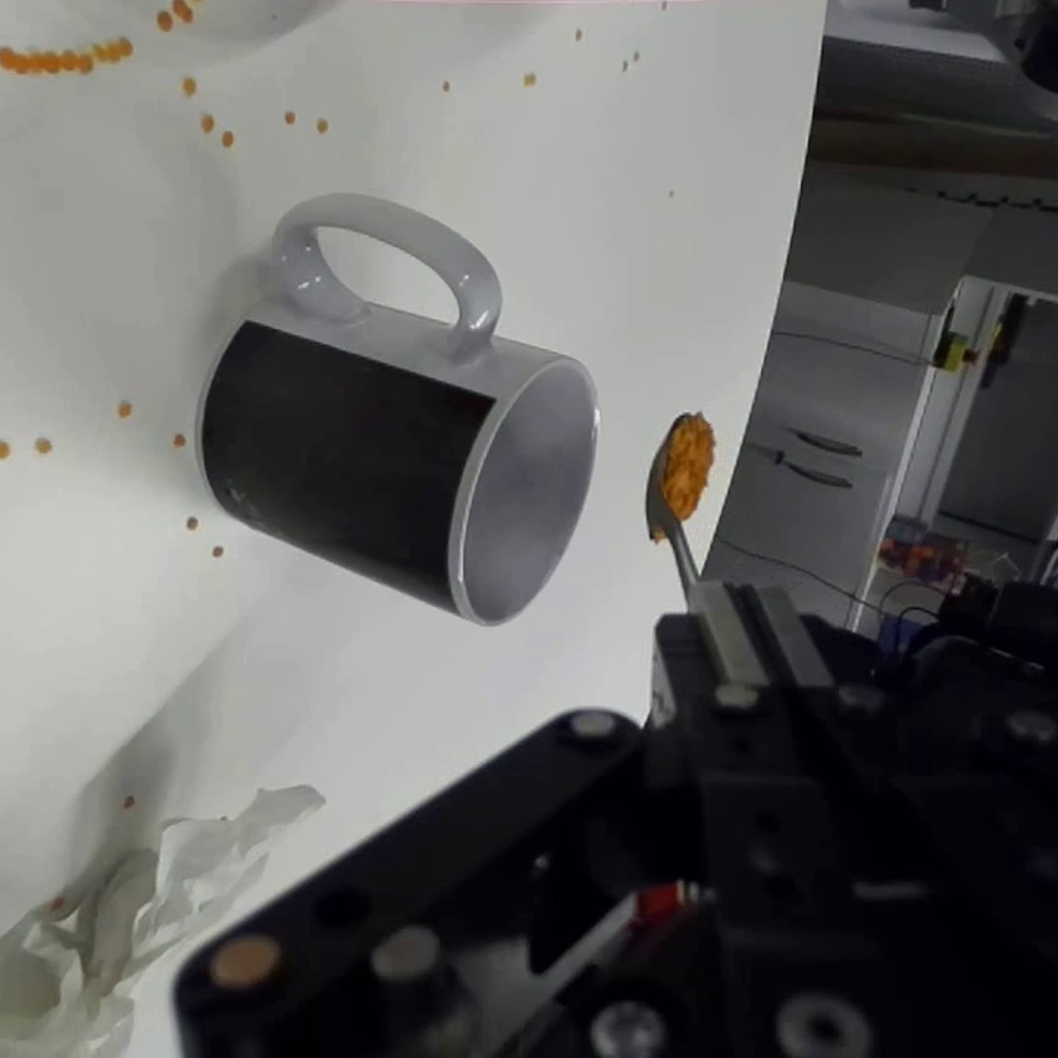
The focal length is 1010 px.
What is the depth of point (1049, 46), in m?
1.46
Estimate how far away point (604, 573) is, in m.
0.72
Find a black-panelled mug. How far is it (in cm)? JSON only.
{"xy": [343, 456], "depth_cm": 28.6}
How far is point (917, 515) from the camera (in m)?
2.81
